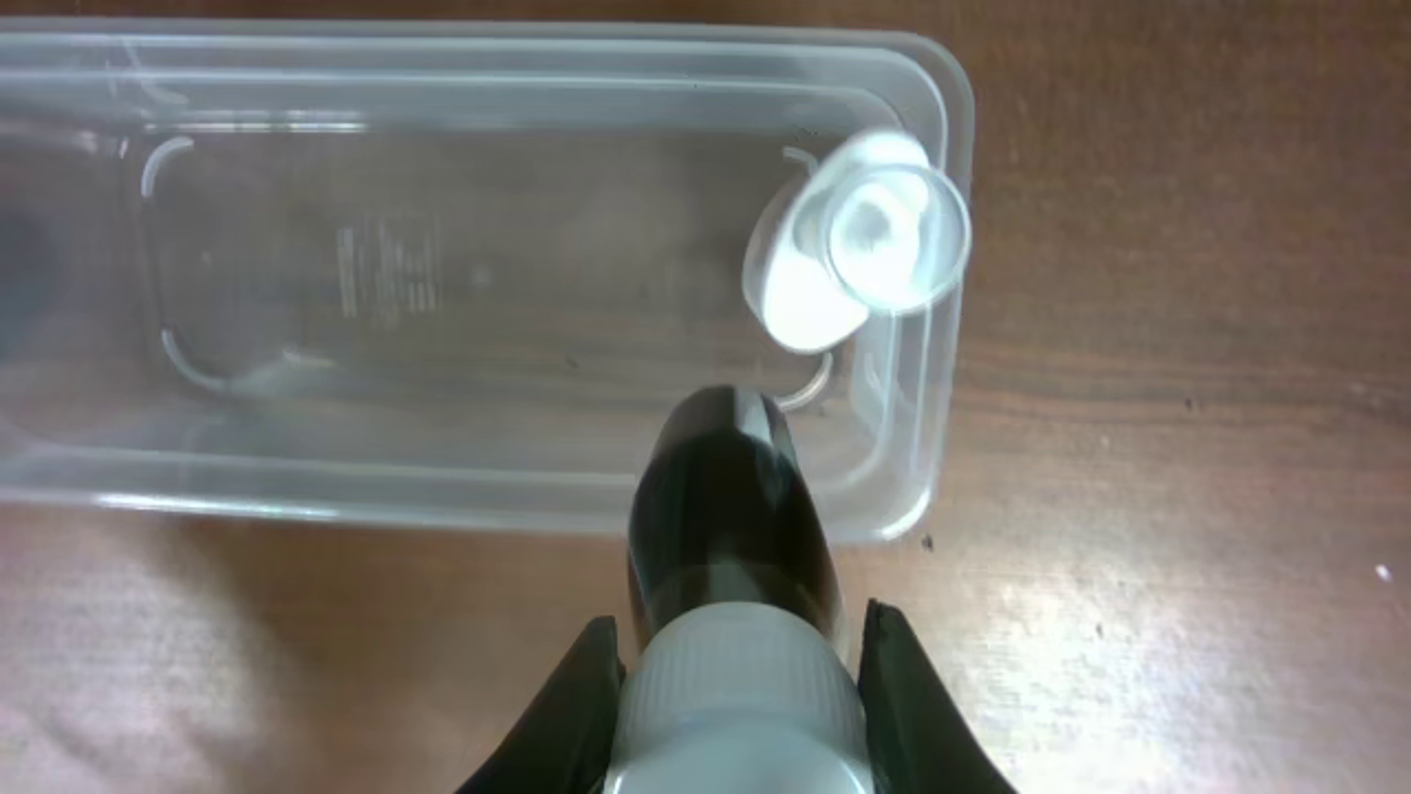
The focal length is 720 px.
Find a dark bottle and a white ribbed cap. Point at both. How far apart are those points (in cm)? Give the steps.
Dark bottle: pixel (728, 543), depth ~ 9.2 cm
White ribbed cap: pixel (741, 706), depth ~ 6.7 cm
Offset in the image plane ~ 1.0 cm
Depth offset = 9.2 - 6.7 = 2.5 cm
Total distance = sqrt(offset in the image plane**2 + depth offset**2) = sqrt(1.0**2 + 2.5**2) = 2.7 cm
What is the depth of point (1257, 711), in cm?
31.2
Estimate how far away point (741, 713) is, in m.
0.066
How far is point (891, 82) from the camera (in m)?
0.177
